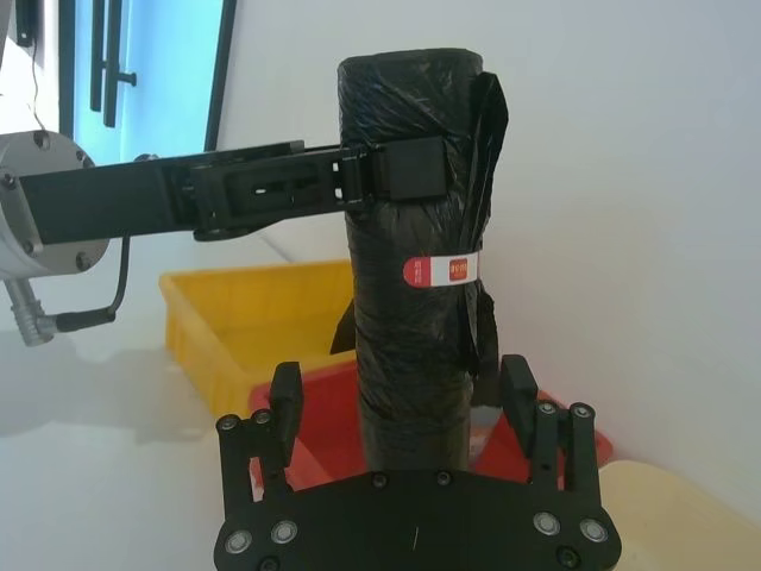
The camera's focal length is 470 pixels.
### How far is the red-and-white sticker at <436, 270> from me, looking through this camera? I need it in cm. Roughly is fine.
15

